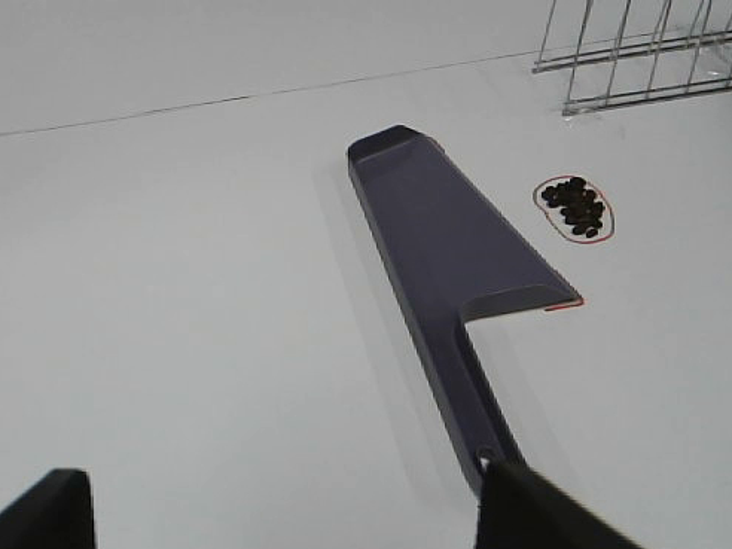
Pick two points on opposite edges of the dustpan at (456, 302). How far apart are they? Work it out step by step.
True size: about 10.8 cm
Edges: (405, 322), (551, 266)
Apparent size = sqrt((551 - 405)^2 + (322 - 266)^2) = 156 px
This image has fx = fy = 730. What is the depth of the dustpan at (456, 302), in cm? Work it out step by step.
Depth = focal length * true size / apparent size = 730 * 10.8 / 156 = 50.5 cm
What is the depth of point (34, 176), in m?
0.602
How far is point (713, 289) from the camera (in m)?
0.473
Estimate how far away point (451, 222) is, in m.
0.527
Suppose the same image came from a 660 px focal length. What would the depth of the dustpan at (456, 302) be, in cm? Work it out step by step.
Depth = focal length * true size / apparent size = 660 * 10.8 / 156 = 45.7 cm
